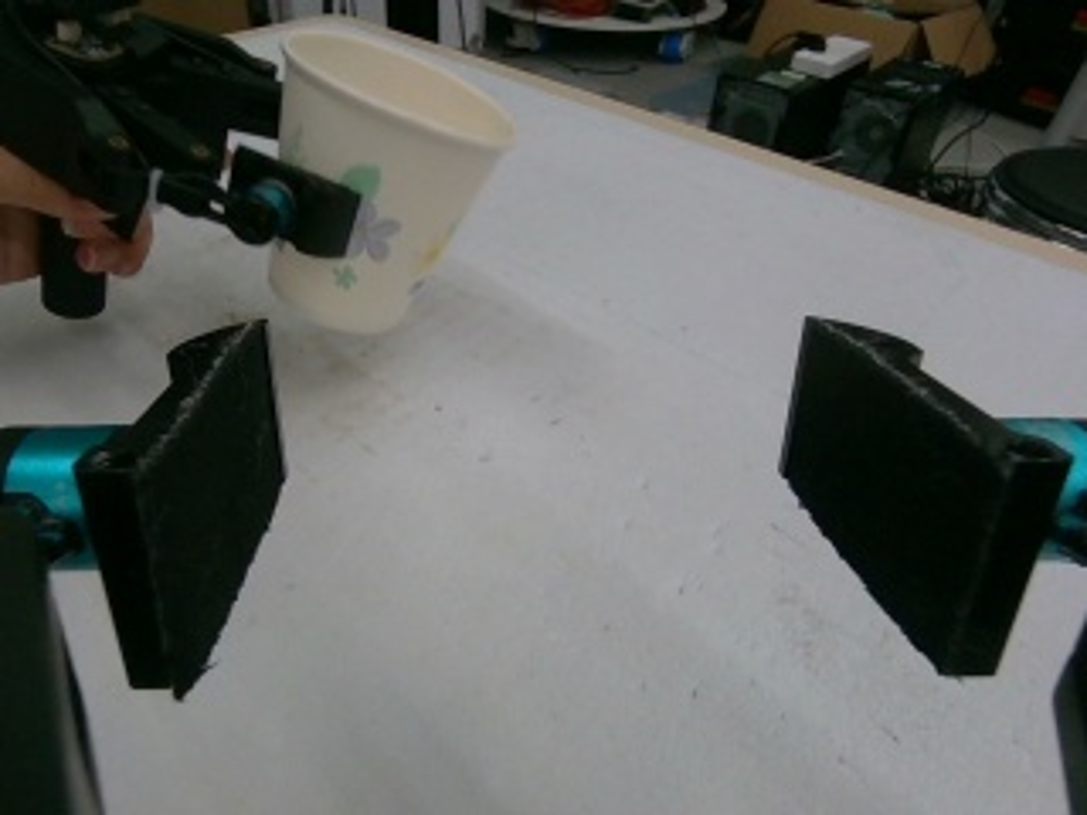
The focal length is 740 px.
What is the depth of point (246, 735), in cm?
18.7
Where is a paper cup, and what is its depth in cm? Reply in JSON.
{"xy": [392, 127], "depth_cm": 21.6}
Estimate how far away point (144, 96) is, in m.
0.259
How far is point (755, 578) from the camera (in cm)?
22.6
